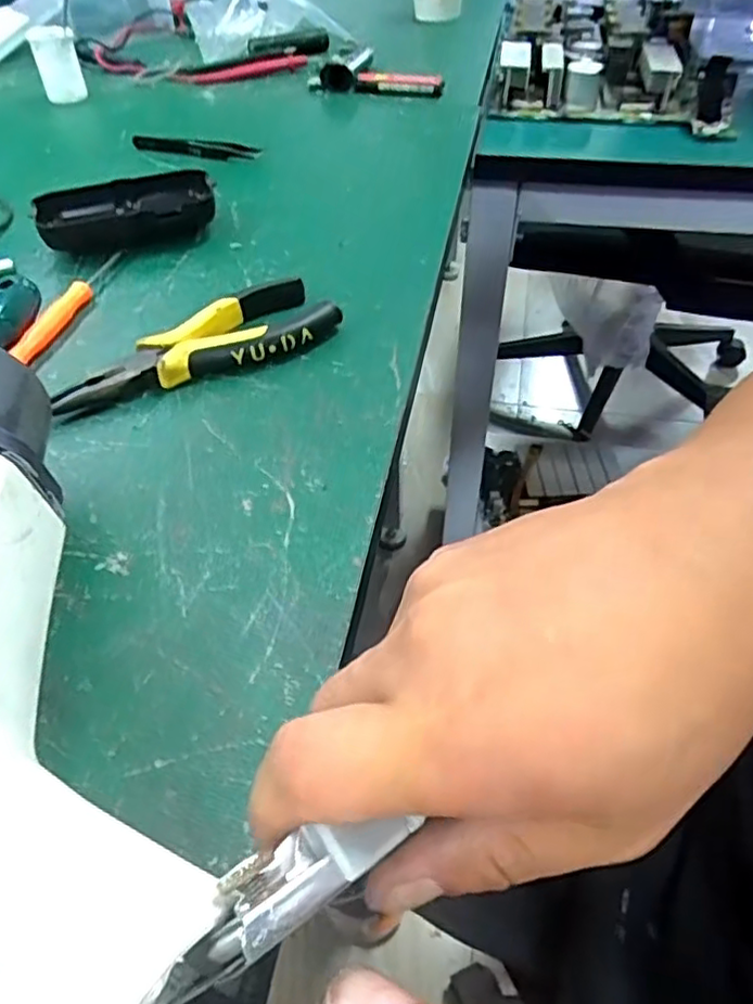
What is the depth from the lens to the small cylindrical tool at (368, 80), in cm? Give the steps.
Edges: (315, 76), (444, 85)
Real size parallel to the image plane ≈ 11.4 cm
Size in pixels = √((444 - 315)² + (85 - 76)²) = 129 px
Focal length ≈ 700 px
Depth = focal length × real size / size in pixels = 700 × 11.4 / 129 = 61.9 cm
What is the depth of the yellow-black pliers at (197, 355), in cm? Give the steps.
Edges: (51, 398), (339, 307)
Real size parallel to the image plane ≈ 15.1 cm
Size in pixels = √((339 - 51)² + (398 - 307)²) = 302 px
Depth = focal length × real size / size in pixels = 700 × 15.1 / 302 = 35.0 cm
